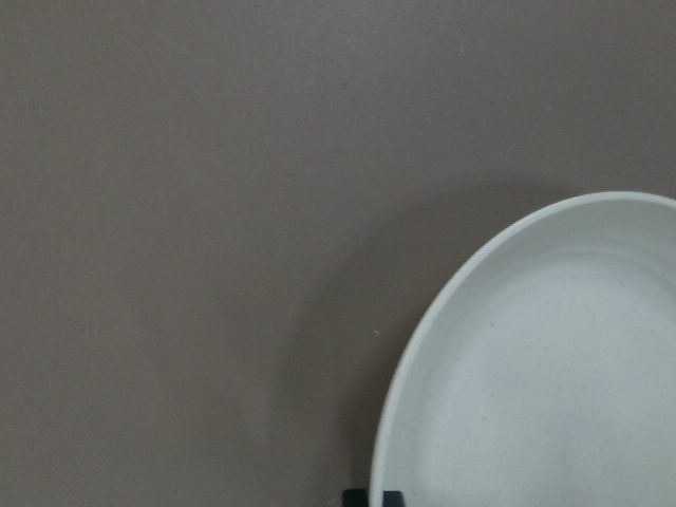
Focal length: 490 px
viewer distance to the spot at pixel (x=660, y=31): 216 millimetres
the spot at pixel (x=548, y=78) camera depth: 197 millimetres
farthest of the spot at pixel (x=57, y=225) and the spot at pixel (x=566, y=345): The spot at pixel (x=566, y=345)
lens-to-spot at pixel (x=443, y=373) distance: 166 millimetres
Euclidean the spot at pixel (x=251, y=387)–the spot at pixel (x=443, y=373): 64 millimetres
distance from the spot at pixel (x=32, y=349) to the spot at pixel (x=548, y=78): 205 millimetres
